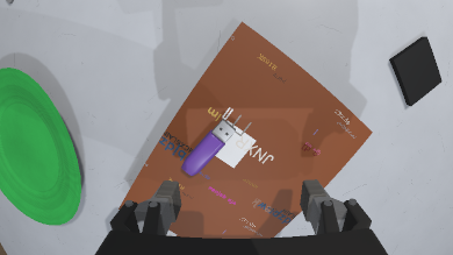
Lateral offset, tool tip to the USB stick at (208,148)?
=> 0.9 inches to the left
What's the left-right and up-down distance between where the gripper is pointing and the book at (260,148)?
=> 0.6 inches to the right, 0.8 inches up
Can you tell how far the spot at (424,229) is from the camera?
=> Approximately 9.6 inches
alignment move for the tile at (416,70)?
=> 6.3 inches to the right, 3.3 inches up
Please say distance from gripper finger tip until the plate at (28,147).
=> Approximately 10.0 inches
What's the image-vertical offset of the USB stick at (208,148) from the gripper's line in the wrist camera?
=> 0.9 inches up
